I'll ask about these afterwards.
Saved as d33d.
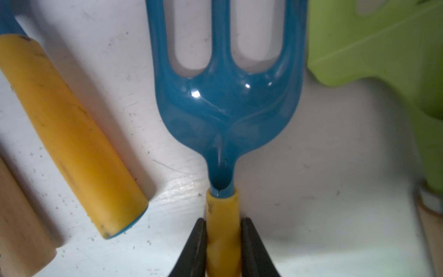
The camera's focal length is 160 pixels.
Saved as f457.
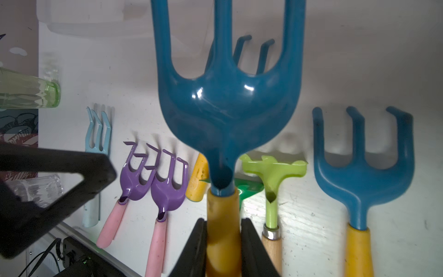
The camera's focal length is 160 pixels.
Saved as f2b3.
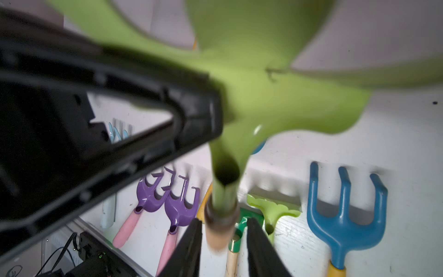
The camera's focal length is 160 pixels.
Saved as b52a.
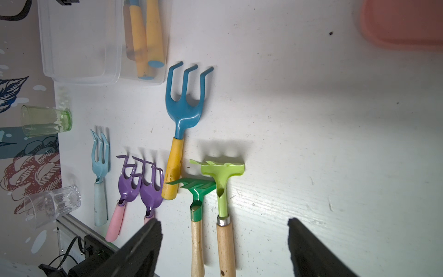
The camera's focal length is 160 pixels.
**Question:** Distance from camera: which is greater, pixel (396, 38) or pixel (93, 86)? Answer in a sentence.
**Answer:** Pixel (93, 86) is further.

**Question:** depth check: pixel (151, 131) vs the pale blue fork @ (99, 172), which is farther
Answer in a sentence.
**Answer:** The pale blue fork @ (99, 172) is further away.

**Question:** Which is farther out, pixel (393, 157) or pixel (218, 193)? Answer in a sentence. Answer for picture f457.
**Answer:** The farther one is pixel (393, 157).

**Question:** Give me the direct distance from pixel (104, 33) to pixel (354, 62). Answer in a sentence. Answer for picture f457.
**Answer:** That's roughly 392 millimetres.

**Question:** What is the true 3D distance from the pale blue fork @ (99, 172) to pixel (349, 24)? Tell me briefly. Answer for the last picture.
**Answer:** About 515 millimetres.

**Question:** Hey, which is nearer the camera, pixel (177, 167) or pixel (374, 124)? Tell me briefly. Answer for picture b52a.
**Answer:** pixel (374, 124)

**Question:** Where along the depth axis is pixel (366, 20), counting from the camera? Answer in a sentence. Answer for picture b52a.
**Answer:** Pixel (366, 20) sits about 152 millimetres away.

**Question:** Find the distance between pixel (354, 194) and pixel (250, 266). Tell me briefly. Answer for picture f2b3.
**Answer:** Estimated: 183 millimetres.

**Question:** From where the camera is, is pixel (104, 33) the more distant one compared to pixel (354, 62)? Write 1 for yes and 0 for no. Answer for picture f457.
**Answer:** 1

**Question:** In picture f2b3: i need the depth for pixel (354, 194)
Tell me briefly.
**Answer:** Around 191 millimetres.

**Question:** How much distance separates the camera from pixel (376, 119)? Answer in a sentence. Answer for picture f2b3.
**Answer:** It's 178 millimetres away.

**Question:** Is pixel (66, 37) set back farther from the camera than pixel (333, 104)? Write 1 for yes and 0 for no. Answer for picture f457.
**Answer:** 1

